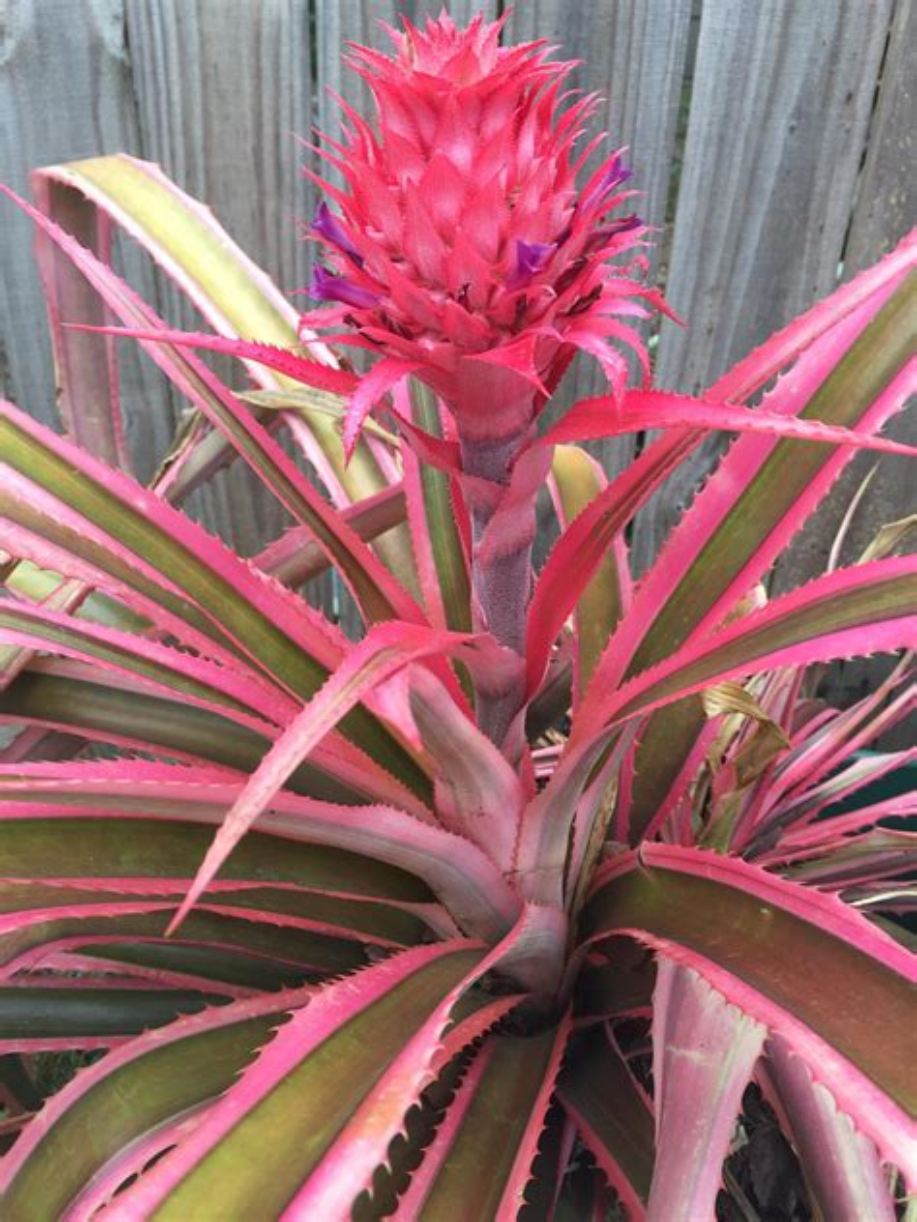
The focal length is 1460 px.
The real-world width of the pink striped leaf at [320, 1097] is close to 4.7 cm.
